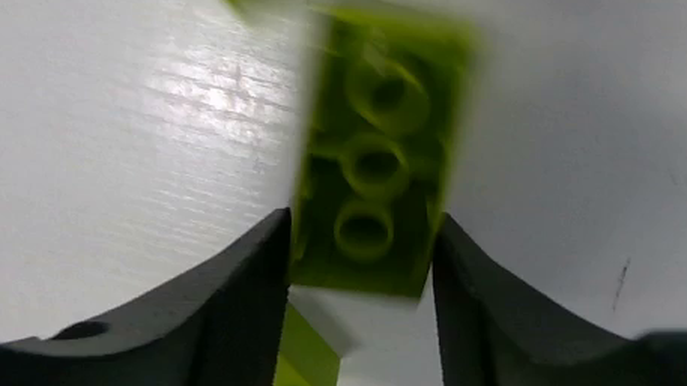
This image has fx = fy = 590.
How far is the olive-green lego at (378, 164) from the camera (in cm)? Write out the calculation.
True span ≈ 6.3 cm
Edge pixels: (360, 290), (402, 9)
Apparent span = √((402 − 360)² + (290 − 9)²) = 284 px
Depth = focal length × true span ÷ apparent span = 590 × 6.3 ÷ 284 = 13.1 cm
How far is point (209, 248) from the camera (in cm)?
15.5
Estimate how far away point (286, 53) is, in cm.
13.2
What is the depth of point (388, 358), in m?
0.167
